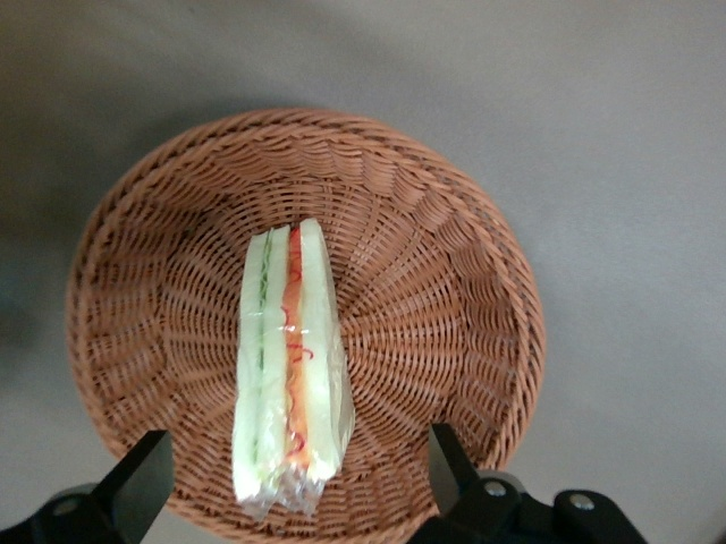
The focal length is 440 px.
Find the distance between the round reddish-brown wicker basket at (430, 285) and the camera. (in cm)
Answer:
29.5 cm.
Judging by depth only, is point (506, 508) nearer to the viewer than the sandwich at (289, 363)? Write 1 for yes and 0 for no.
Answer:
1
Compared to point (303, 92), how much farther from the lens is point (583, 430)? (in cm)
Answer:
5.0 cm.
Estimate the camera's range to point (290, 142). (in cm)
Answer:
24.4 cm.
Tell me the distance from the viewpoint to point (508, 22). (in cm)
Answer:
26.6 cm.
